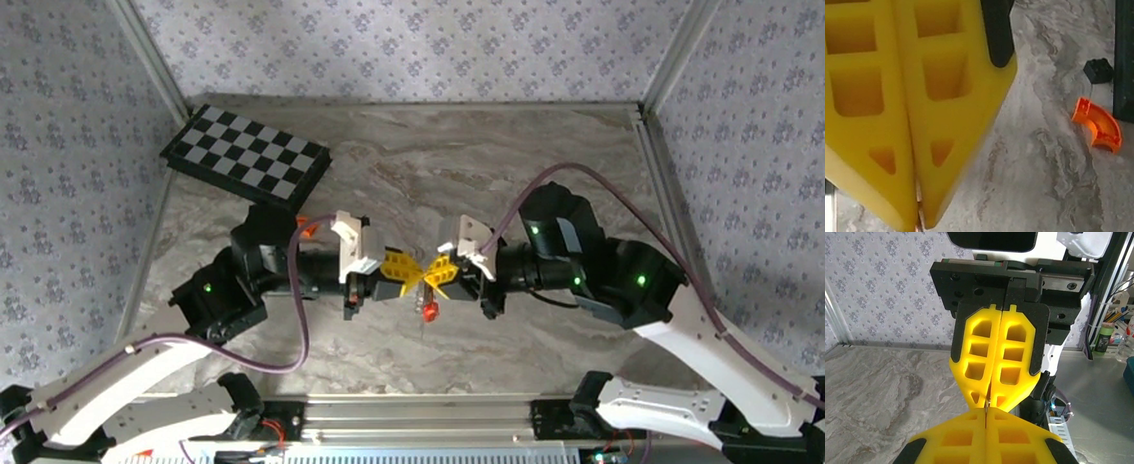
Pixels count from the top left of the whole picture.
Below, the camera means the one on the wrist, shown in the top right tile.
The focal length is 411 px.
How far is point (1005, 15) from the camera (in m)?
0.09
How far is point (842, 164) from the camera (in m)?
0.08
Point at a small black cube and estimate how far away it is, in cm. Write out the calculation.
Location: (1096, 68)
Edges: (1085, 72), (1113, 69)
Size in the image = sqrt((1113 - 1085)**2 + (72 - 69)**2) = 28 px
True size ~ 4.1 cm
Distance = focal length * true size / size in the image = 411 * 4.1 / 28 = 60.2 cm
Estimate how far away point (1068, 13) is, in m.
0.71
